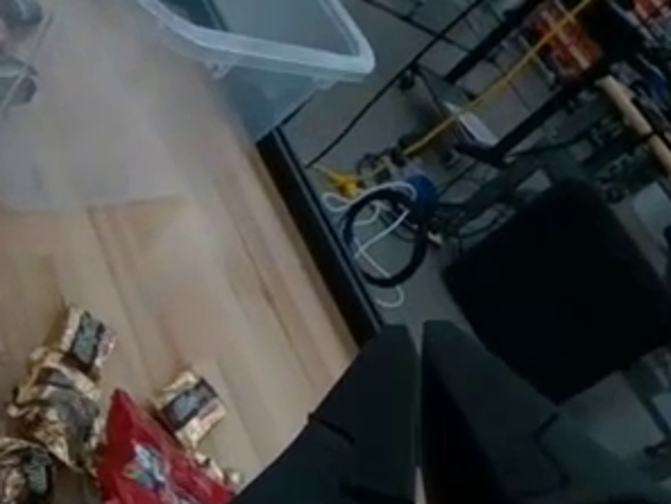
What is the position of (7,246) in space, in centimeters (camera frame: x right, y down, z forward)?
(-16.0, -0.3, 35.6)

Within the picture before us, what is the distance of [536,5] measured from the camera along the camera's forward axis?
3.42m

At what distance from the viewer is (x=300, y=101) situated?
0.42 metres

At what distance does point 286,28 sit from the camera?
44.9cm

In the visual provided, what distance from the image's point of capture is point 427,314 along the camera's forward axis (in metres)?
2.46

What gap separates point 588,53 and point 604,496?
3402 millimetres

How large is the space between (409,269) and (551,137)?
3.996 ft

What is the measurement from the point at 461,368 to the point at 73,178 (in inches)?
12.84

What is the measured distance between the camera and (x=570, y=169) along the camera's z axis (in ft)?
8.94

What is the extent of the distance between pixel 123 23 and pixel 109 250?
0.15 metres

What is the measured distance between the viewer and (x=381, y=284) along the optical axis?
222.3cm

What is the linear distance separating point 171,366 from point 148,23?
0.18 metres

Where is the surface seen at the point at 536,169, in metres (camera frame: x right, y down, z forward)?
(0.762, -0.316, 2.809)

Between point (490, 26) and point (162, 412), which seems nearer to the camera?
point (162, 412)

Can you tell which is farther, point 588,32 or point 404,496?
point 588,32

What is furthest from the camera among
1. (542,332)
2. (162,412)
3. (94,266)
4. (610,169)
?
(610,169)

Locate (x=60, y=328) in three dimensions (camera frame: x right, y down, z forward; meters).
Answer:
(-0.128, 0.035, 0.341)

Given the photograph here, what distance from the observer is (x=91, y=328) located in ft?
1.13

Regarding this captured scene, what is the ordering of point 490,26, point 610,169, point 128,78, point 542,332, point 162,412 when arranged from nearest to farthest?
1. point 128,78
2. point 162,412
3. point 542,332
4. point 610,169
5. point 490,26

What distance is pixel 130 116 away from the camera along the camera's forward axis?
13.43 inches

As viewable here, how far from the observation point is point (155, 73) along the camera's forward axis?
1.024 feet

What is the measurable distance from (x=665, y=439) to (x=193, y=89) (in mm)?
2822

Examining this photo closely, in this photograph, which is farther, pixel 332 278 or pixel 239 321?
pixel 332 278
